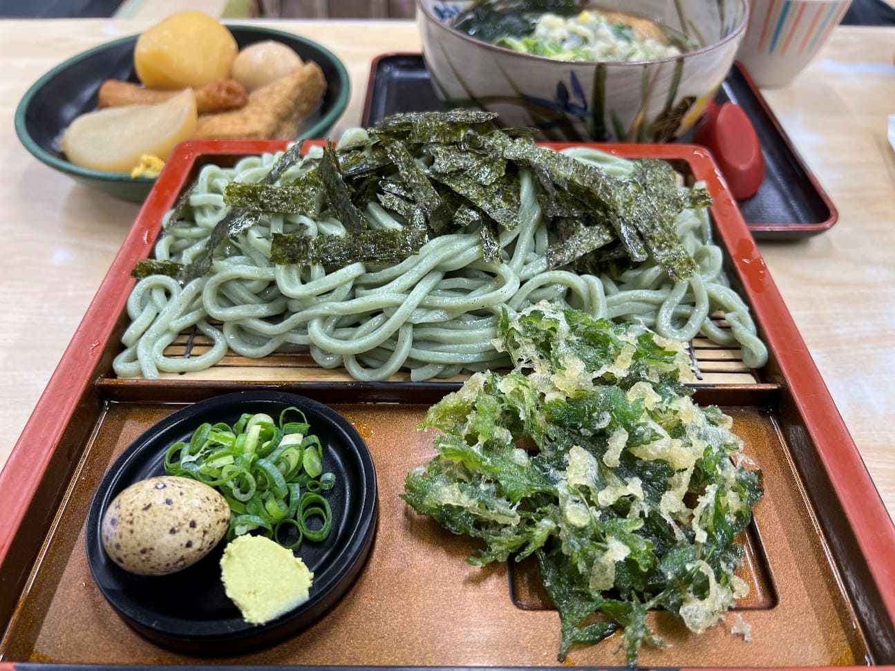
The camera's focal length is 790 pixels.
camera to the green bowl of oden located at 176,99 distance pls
362 millimetres
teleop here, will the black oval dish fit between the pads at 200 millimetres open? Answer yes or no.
yes
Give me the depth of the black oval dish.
219 millimetres
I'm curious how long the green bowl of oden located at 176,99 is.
159 millimetres
